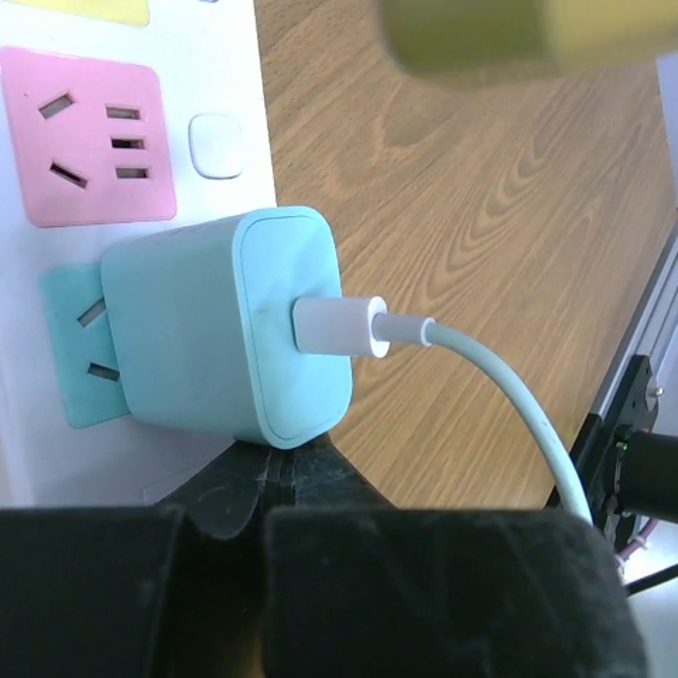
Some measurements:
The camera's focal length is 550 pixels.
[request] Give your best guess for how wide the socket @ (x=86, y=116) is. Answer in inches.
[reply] Maybe 1.3 inches.
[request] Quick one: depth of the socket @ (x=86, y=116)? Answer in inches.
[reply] It's 4.4 inches away.
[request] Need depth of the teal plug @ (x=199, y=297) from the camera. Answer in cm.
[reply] 9.9 centimetres from the camera.
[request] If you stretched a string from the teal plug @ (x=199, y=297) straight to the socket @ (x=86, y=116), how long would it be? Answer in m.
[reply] Roughly 0.049 metres in a straight line.
